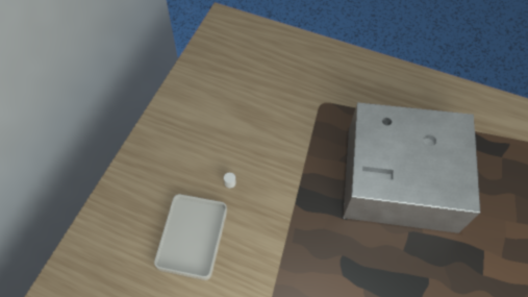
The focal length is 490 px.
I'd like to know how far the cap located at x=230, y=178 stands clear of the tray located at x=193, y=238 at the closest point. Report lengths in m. approx. 0.030 m
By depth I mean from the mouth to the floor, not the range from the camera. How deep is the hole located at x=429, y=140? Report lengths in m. approx. 0.009 m
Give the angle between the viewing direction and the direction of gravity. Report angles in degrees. approx. 31 degrees
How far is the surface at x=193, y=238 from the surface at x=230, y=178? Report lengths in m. approx. 0.099 m
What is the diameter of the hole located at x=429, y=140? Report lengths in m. approx. 0.017 m
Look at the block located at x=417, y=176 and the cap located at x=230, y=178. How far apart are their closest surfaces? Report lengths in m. approx. 0.155 m
